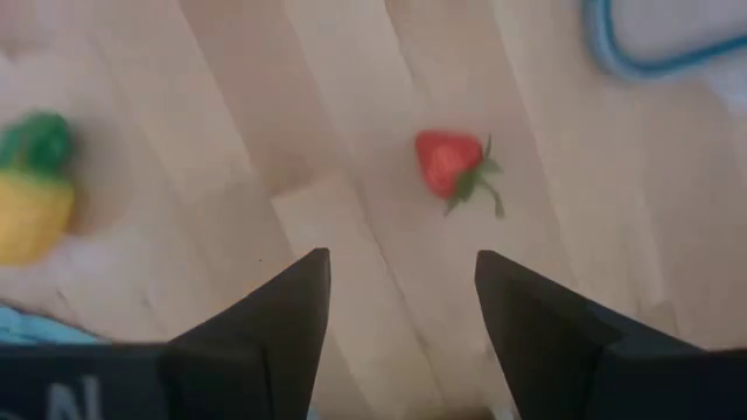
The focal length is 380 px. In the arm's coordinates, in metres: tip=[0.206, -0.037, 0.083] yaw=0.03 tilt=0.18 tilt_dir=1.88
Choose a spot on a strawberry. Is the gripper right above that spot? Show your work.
Strawberry: pixel (455, 159)
Spot straight below the gripper: (401, 206)
Error right in the picture: about 0.024 m
Error up in the picture: about 0.027 m
Picture right, in the arm's axes = (cos(yaw), sin(yaw)) = (cos(0.03), sin(0.03)) = (1.000, 0.030)
Picture up, in the arm's axes = (-sin(yaw), cos(yaw)) = (-0.030, 1.000)
Move = error right * picture right + error up * picture up = 0.024 * (1.000, 0.030) + 0.027 * (-0.030, 1.000) = (0.023, 0.028) m
New position = tip + move = (0.206, -0.037) + (0.023, 0.028) = (0.229, -0.009) m
Distance to move = sqrt(0.023^2 + 0.028^2) = 0.036 m
Lined up (within 0.02 m)? 0.036 >= 0.02, so no
